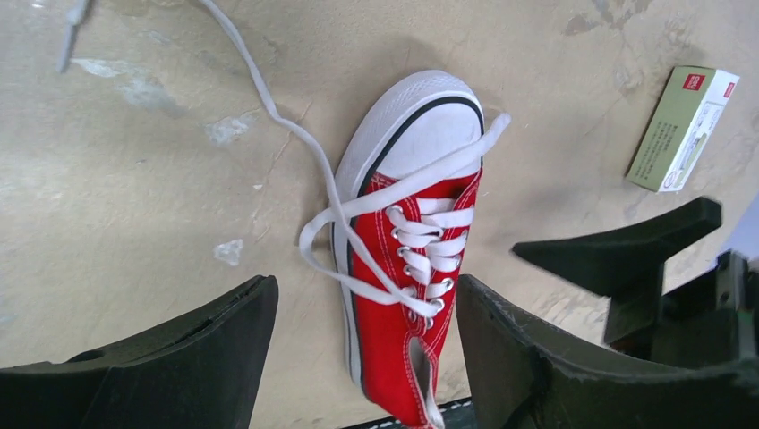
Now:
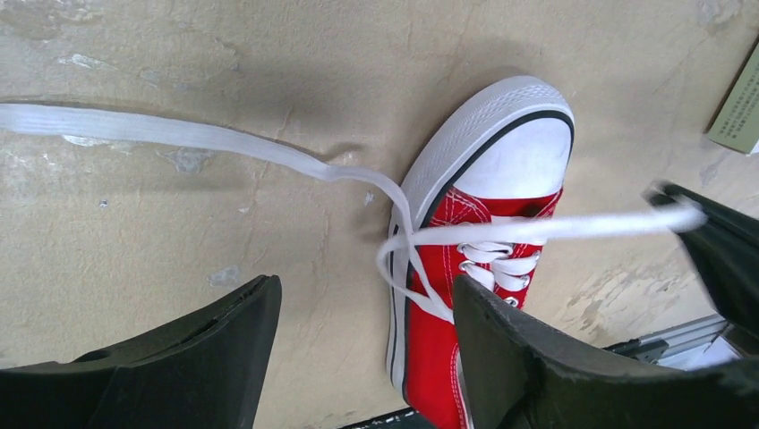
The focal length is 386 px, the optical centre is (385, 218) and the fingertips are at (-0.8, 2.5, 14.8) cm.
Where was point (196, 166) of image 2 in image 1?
[226, 140]
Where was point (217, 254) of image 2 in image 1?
[226, 226]
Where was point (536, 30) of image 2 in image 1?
[500, 70]
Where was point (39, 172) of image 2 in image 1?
[96, 125]
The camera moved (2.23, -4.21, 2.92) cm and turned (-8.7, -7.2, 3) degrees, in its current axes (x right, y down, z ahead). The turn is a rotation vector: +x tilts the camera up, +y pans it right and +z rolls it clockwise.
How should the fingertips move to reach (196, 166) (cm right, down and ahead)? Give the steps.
In image 1: (226, 140)
Lens distortion: small
Corrected for the turn = (226, 140) rotated by (8.7, 7.2, -3) degrees = (270, 89)
Parallax in y = 89 - 166 = -77 px
Pixels from centre = 89 - 218 = -129 px
Depth = (focal length * move down - pixels from centre * move ahead) / parallax = (386 * (-4.21) - (-129) * 2.92) / (-77) = (-1625.06 - (-376.68)) / (-77) = -1248.38 / (-77) = 16.2 cm
Right of the camera = (x - centre x) * depth / focal length = (196 - 385) * 16.2 / 386 = -7.9 cm
Down from the camera = (y - centre y) * depth / focal length = (166 - 218) * 16.2 / 386 = -2.2 cm
Offset = (right, down, depth) - fingertips = (-7.9, -2.2, 16.2) - (-0.8, 2.5, 14.8) = (-7.1, -4.7, 1.4) cm
Between the fingers? no
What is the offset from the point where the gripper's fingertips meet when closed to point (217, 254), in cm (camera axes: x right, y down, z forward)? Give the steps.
In image 1: (226, 226)
Lens distortion: small
Corrected for the turn = (226, 226) rotated by (8.7, 7.2, -3) degrees = (279, 175)
Parallax in y = 175 - 254 = -79 px
Pixels from centre = 175 - 218 = -43 px
Depth = (focal length * move down - pixels from centre * move ahead) / parallax = (386 * (-4.21) - (-43) * 2.92) / (-79) = (-1625.06 - (-125.56)) / (-79) = -1499.5 / (-79) = 19.0 cm
Right of the camera = (x - centre x) * depth / focal length = (217 - 385) * 19.0 / 386 = -8.3 cm
Down from the camera = (y - centre y) * depth / focal length = (254 - 218) * 19.0 / 386 = 1.8 cm
Offset = (right, down, depth) - fingertips = (-8.3, 1.8, 19.0) - (-0.8, 2.5, 14.8) = (-7.5, -0.7, 4.2) cm
Between the fingers? no
